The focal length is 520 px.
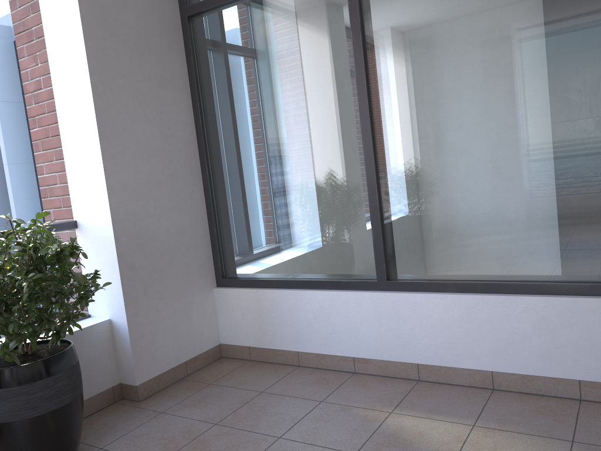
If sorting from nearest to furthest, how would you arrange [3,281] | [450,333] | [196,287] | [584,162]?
[3,281]
[584,162]
[450,333]
[196,287]

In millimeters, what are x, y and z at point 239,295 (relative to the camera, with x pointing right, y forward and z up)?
(-416, 3534, -476)

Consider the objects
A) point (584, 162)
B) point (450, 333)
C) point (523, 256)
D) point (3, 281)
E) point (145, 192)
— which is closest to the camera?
point (3, 281)

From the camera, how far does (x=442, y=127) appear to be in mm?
2705

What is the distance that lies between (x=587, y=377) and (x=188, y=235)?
7.95 ft

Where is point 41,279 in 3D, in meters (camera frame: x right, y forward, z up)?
(-1.16, 2.32, -0.24)

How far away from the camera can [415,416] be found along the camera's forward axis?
2510 mm

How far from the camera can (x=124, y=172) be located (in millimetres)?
3058

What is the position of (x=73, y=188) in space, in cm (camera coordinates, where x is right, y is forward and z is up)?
(-136, 311, 22)

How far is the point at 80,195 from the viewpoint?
10.1 ft

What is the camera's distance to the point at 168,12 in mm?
3417

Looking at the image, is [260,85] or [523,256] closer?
[523,256]

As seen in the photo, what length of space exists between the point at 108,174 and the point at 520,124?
87.0 inches

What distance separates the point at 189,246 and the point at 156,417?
1.10 metres

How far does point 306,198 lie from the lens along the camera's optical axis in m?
3.21

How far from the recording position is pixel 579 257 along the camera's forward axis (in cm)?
245

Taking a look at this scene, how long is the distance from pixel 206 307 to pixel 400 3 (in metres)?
2.26

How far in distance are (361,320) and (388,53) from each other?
1.51 meters

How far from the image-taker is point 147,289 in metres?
3.17

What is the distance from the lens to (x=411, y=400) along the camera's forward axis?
2689 mm

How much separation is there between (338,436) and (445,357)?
2.53ft

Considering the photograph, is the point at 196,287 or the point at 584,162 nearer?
the point at 584,162

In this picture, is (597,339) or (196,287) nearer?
(597,339)
